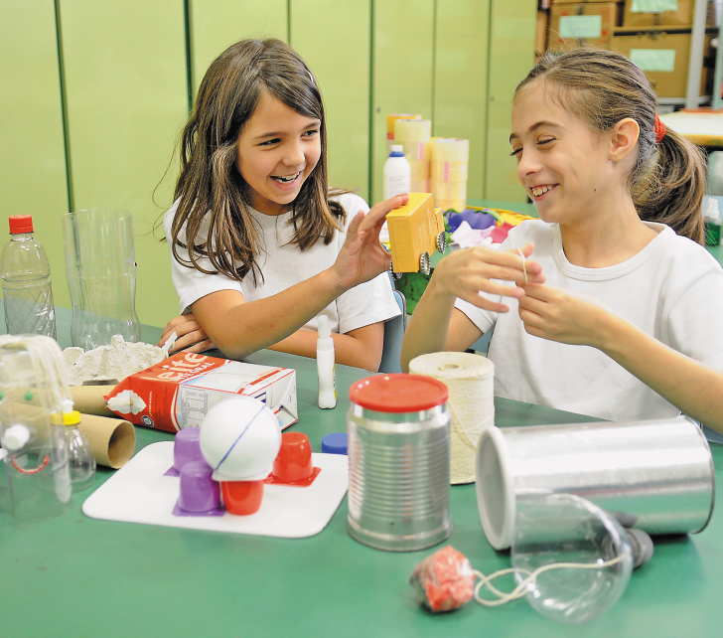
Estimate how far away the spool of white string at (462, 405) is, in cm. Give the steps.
Edge pixels: (425, 354), (473, 482)
True span ≈ 16.6 cm
Span in pixels = √((473 − 425)² + (482 − 354)²) = 137 px
Focal length ≈ 700 px
Depth = focal length × true span / span in pixels = 700 × 16.6 / 137 = 84.8 cm
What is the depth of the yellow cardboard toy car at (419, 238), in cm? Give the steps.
Edge pixels: (415, 193), (415, 272)
True span ≈ 12.7 cm
Span in pixels = 272 − 193 = 79 px
Depth = focal length × true span / span in pixels = 700 × 12.7 / 79 = 112.5 cm
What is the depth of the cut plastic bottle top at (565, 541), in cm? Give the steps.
Edge pixels: (571, 494), (571, 622)
True span ≈ 11.7 cm
Span in pixels = 622 − 494 = 128 px
Depth = focal length × true span / span in pixels = 700 × 11.7 / 128 = 64.0 cm
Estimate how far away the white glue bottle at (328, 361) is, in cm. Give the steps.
Edge pixels: (324, 314), (328, 408)
True span ≈ 15.4 cm
Span in pixels = √((328 − 324)² + (408 − 314)²) = 94 px
Depth = focal length × true span / span in pixels = 700 × 15.4 / 94 = 114.7 cm
